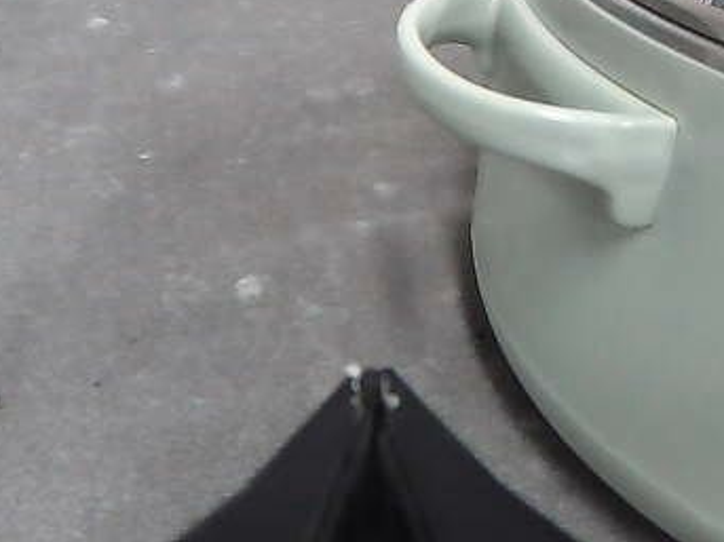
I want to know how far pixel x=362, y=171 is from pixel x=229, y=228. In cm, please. Roughly 6.2 cm.
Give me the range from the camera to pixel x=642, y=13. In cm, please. Pixel x=642, y=13 sits about 17.9 cm away.
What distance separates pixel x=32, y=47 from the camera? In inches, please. The depth is 18.5 in.
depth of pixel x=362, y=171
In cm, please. Looks like 38.3 cm.
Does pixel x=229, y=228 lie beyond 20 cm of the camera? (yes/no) Yes
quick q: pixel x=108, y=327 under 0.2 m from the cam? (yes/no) No
